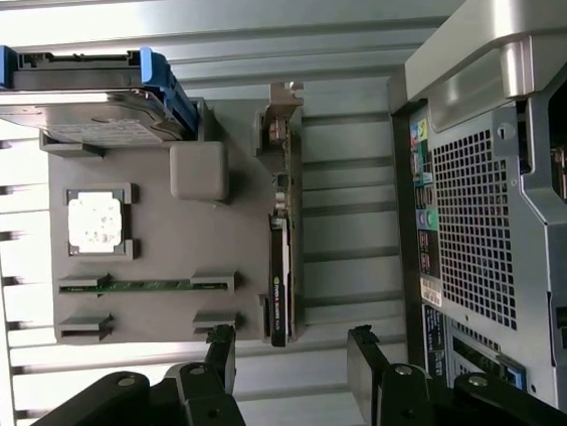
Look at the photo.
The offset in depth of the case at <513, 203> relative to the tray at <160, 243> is -131 mm.
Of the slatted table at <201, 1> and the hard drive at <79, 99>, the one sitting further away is the slatted table.
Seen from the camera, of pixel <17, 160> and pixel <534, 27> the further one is pixel <17, 160>.
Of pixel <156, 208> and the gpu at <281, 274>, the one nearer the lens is the gpu at <281, 274>.
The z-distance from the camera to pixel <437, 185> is 297 mm.
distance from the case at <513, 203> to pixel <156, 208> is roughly 263 mm
